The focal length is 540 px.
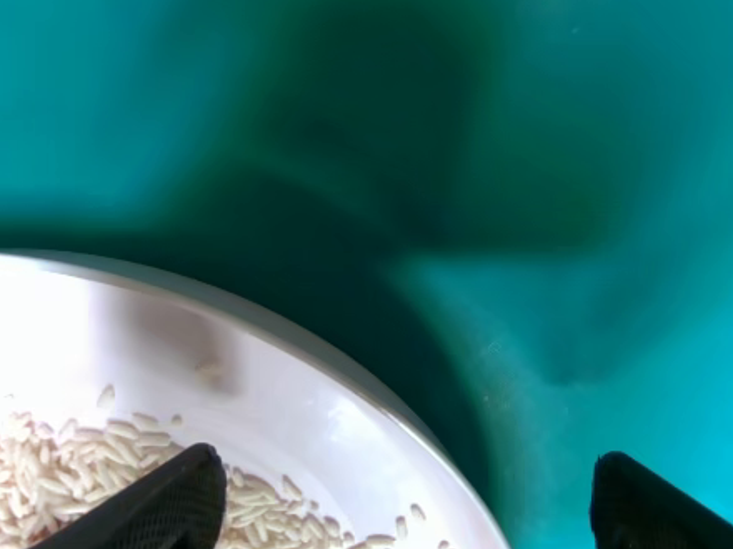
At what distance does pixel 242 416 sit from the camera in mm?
110

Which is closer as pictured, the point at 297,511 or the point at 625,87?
the point at 625,87

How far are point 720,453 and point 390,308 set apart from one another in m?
0.081

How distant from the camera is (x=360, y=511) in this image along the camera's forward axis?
11.7 cm

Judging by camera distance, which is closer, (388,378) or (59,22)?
(59,22)

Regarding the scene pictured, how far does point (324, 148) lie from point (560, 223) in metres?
0.044

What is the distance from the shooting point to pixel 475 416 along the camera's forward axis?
11.3cm

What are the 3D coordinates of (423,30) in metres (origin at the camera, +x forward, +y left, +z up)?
(0.084, -0.009, 0.038)

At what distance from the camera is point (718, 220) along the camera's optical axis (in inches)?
3.62

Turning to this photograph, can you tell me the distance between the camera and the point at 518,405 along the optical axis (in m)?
0.111

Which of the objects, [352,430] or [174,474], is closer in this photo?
[174,474]

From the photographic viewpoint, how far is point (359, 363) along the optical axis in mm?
107

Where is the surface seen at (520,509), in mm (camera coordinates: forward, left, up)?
(123, -36, -55)

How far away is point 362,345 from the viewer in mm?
108

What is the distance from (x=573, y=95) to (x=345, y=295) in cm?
5.3

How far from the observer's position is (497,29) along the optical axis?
0.083 metres

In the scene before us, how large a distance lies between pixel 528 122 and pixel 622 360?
52 millimetres
